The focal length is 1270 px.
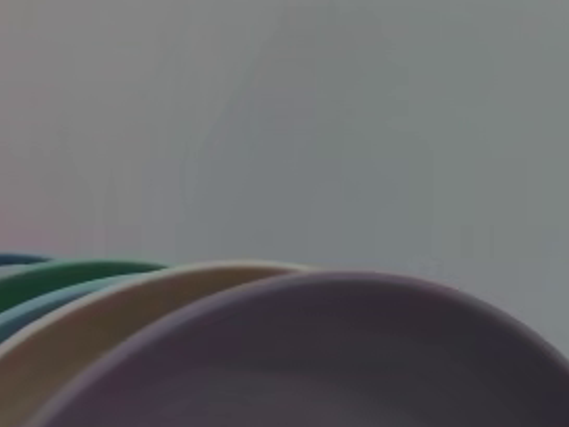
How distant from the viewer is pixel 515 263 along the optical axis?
457 millimetres

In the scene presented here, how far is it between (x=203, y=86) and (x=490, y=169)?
0.358 ft

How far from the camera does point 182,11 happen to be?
0.425m

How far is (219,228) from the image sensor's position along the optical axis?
437 mm

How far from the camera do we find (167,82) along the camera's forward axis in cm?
42.6

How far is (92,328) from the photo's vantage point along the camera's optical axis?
0.252m

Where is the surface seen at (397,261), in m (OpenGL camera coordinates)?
(0.040, -0.017, -0.448)

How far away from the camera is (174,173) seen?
1.412 ft

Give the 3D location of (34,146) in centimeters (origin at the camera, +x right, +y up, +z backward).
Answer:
(-7.9, 2.1, -41.1)

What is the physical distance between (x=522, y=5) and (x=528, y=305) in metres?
0.110

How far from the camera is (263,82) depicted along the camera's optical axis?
0.437m

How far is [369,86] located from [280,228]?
5.9 centimetres

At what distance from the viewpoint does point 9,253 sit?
0.411 meters

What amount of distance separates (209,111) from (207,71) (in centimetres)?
1.3

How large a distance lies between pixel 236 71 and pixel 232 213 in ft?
0.159

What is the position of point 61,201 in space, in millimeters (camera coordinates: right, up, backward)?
(-71, 4, -416)

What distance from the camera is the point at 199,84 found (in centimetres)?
43.0

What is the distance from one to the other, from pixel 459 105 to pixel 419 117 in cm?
1.6
